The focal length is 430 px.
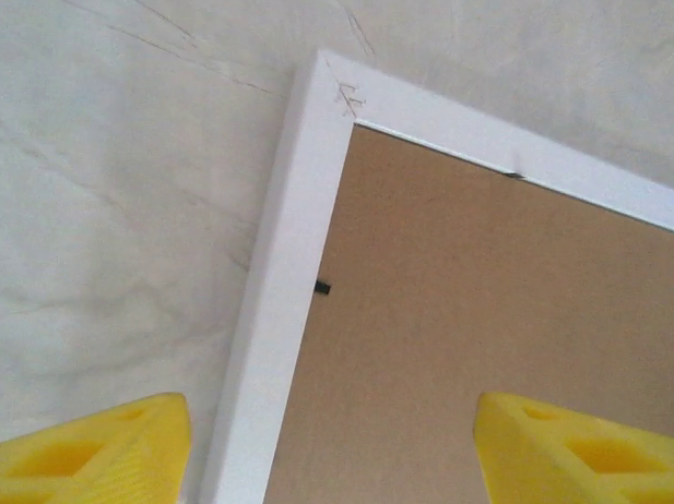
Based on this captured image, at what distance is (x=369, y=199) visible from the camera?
0.16m

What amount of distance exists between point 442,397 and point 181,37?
0.18m

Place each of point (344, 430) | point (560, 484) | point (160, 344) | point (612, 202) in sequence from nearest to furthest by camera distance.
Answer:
point (560, 484), point (160, 344), point (344, 430), point (612, 202)

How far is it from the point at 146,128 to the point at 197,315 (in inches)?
2.70

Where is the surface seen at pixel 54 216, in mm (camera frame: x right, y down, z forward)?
(-92, -12, 137)

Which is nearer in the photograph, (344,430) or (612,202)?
(344,430)

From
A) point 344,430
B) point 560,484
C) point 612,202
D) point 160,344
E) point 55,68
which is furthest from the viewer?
point 612,202

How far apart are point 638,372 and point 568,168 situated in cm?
12.5

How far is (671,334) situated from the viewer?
0.781 feet

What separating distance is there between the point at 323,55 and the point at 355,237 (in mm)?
69

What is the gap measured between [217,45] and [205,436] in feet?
0.48

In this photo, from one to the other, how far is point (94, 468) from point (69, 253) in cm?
10.1

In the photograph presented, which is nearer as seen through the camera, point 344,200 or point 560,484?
point 560,484

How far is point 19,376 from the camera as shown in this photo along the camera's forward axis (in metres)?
0.14

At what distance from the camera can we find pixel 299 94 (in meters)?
0.16

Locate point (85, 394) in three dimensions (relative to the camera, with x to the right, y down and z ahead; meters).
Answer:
(-0.089, 0.050, 0.149)

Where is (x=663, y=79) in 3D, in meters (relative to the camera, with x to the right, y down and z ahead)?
(0.173, -0.092, 0.229)

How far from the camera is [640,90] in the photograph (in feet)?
0.73

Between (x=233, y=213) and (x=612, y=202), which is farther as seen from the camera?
(x=612, y=202)

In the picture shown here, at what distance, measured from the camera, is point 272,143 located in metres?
0.16

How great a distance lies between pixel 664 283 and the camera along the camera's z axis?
230 millimetres

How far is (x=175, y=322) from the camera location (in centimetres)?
15.6

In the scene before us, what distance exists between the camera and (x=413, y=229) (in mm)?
173
